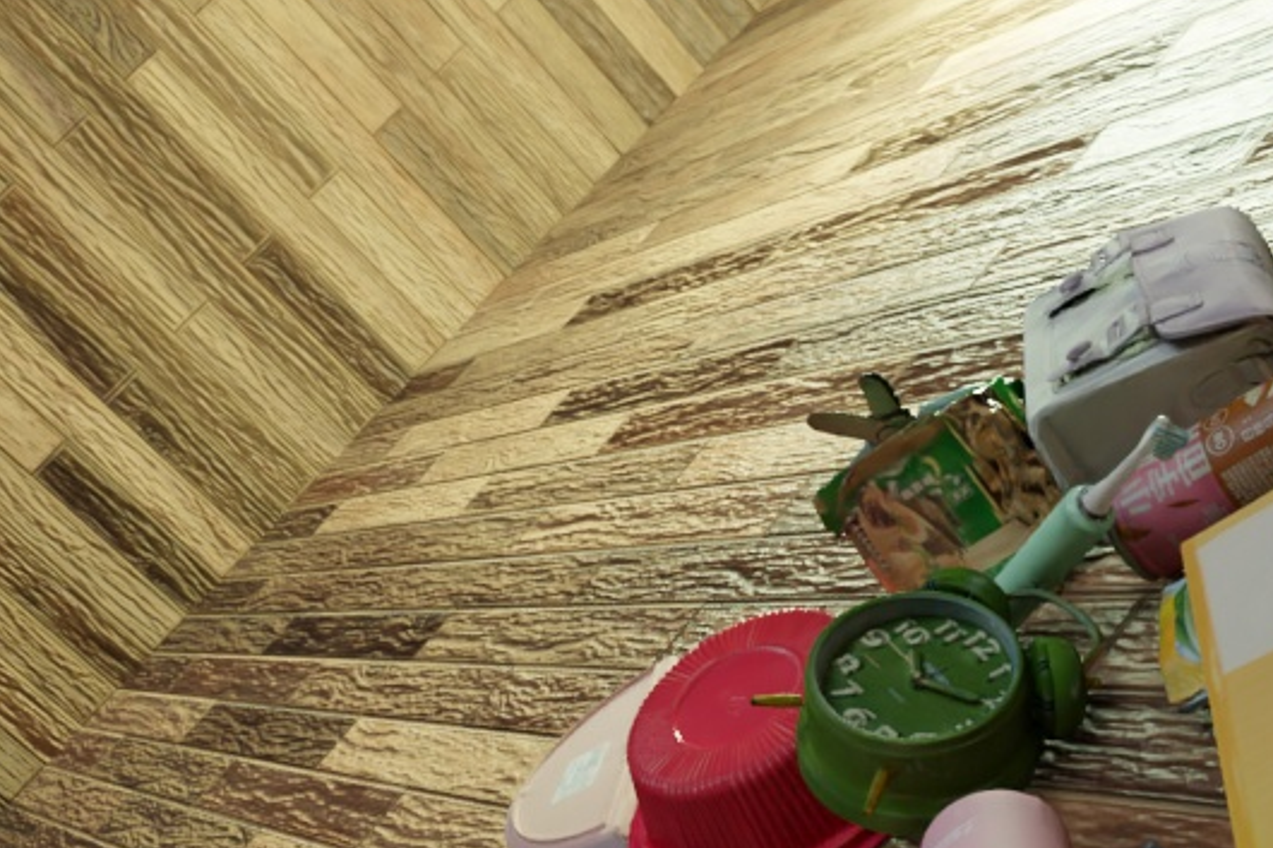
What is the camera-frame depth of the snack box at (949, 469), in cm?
118.8
